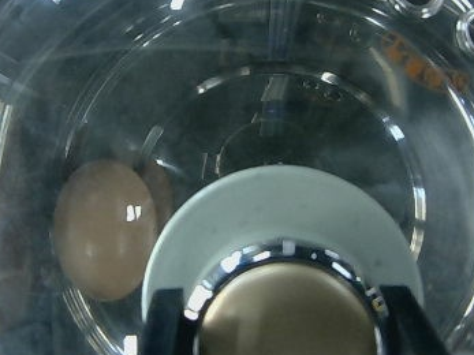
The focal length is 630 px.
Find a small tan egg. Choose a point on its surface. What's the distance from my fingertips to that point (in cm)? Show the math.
Where the fingertips would meet: at (280, 323), depth ~ 16.0 cm
Small tan egg: at (107, 213), depth ~ 26.0 cm
Forward = object depth - fingertip depth = 26.0 - 16.0 = 10.0 cm
Right of the fingertips ~ -6.4 cm
Down from the fingertips ~ -0.8 cm
Straight-line distance = sqrt(forward**2 + right**2 + down**2) = sqrt(10.0**2 + (-6.4)**2 + (-0.8)**2) = 11.9 cm
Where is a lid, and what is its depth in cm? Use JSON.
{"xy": [336, 21], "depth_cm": 26.1}
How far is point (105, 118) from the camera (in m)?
0.270
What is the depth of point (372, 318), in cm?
13.7
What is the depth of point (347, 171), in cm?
29.1
